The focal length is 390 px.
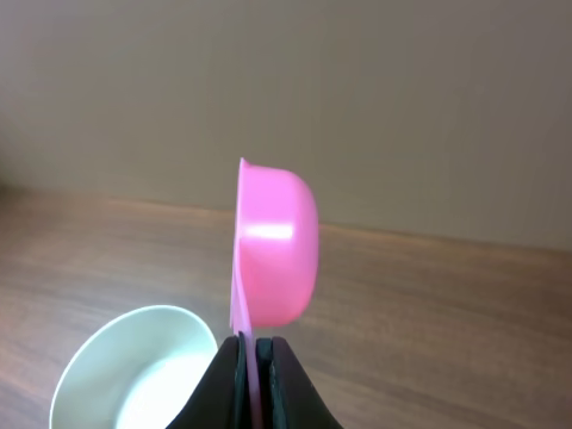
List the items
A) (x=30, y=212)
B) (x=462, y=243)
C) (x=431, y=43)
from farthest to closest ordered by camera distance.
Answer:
(x=30, y=212) > (x=462, y=243) > (x=431, y=43)

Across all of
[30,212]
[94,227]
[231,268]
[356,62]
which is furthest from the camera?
[30,212]

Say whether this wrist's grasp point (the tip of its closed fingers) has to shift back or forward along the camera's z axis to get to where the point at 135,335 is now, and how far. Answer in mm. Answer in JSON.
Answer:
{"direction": "forward", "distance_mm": 325}

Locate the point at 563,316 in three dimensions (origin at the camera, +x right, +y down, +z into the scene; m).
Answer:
(0.299, 0.110, 0.439)

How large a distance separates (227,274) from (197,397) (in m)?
0.517

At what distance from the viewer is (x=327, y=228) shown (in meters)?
0.606

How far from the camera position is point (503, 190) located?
0.469 metres

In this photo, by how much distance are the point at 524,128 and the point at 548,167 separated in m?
0.057

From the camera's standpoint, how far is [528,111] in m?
0.399

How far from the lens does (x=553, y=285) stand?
46.8cm

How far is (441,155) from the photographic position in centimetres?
46.5

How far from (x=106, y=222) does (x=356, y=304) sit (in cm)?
50.7

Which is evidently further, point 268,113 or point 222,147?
point 222,147

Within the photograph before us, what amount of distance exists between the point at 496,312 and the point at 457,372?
90 mm

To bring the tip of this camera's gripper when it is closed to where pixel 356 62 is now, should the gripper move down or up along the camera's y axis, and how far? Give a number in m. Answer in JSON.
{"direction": "up", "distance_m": 0.199}

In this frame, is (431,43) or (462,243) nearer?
(431,43)

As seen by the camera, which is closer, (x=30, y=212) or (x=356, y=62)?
(x=356, y=62)

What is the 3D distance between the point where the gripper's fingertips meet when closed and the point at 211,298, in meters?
0.467

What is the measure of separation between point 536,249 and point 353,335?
0.259 meters

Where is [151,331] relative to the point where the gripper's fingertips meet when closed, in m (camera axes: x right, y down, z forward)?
(-0.144, 0.097, 0.329)

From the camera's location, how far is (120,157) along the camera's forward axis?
68.6 centimetres

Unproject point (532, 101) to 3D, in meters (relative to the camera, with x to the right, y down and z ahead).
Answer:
(0.239, -0.110, 0.392)

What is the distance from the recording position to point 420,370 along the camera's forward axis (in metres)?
0.422

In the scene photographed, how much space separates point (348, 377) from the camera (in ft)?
1.407

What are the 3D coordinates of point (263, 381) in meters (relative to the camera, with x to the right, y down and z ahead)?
(-0.005, 0.034, 0.079)

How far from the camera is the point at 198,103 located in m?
0.538

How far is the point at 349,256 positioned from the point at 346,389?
187mm
